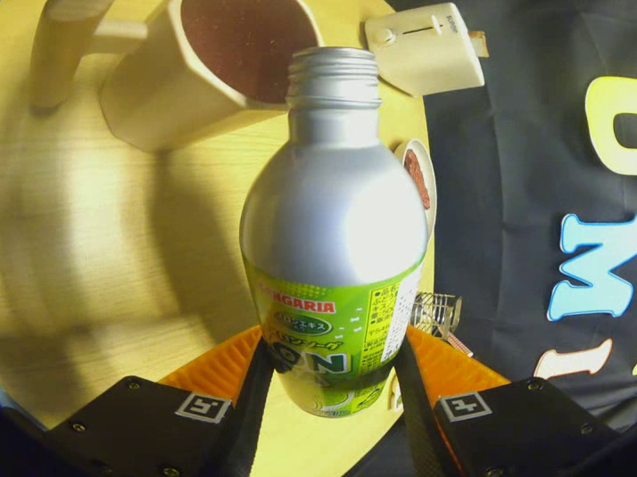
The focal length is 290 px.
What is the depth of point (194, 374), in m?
0.09
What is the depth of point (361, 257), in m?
0.08
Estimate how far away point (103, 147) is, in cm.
14.4
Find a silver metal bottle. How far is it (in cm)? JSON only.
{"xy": [333, 218], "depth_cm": 7.4}
